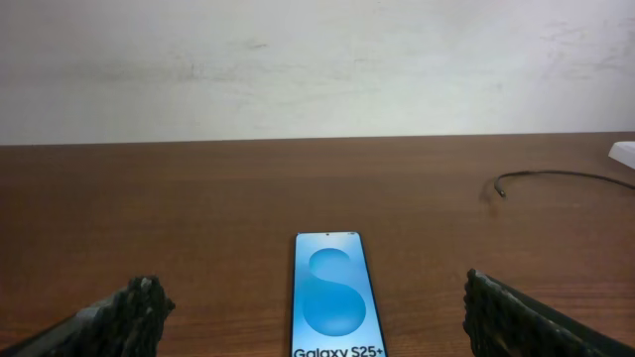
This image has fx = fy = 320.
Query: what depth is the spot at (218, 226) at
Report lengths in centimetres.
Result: 39.4
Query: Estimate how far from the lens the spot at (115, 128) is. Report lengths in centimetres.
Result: 59.3
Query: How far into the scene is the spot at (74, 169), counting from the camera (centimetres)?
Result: 51.7
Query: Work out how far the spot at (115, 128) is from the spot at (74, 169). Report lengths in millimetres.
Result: 110
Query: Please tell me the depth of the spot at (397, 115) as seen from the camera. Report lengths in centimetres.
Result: 61.9
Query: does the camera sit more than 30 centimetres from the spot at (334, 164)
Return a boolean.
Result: true
